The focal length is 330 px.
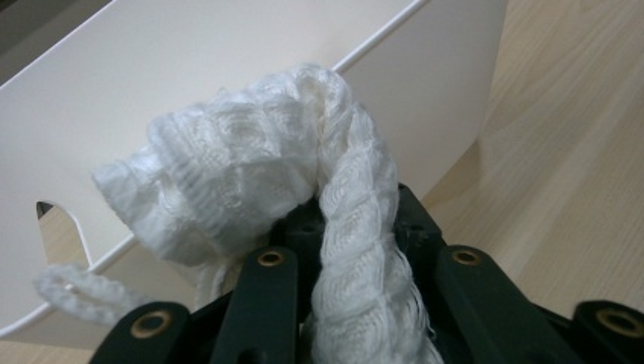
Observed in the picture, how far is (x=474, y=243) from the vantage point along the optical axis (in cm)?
20.1

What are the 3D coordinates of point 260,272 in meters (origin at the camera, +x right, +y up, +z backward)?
(-0.013, -0.019, -0.069)

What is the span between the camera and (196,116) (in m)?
0.077

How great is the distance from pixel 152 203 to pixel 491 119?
239 millimetres

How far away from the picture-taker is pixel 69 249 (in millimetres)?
326

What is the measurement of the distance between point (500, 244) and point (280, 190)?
0.549 ft

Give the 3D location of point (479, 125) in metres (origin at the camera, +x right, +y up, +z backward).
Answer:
(0.107, 0.039, -0.225)

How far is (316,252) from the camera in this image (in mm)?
80

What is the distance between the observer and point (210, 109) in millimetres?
77

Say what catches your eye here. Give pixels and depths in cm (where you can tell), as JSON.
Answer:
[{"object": "white knitted cloth", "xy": [251, 169], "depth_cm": 7.5}, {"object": "bin wall", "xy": [189, 69]}]

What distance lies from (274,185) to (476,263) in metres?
0.048

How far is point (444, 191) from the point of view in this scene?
0.224 metres

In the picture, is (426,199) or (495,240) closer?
(495,240)

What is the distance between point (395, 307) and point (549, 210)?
0.180m

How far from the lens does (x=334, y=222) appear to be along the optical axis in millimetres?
76

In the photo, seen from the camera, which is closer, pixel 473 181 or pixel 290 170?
pixel 290 170

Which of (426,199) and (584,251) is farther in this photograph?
(426,199)

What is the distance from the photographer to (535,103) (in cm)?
23.7
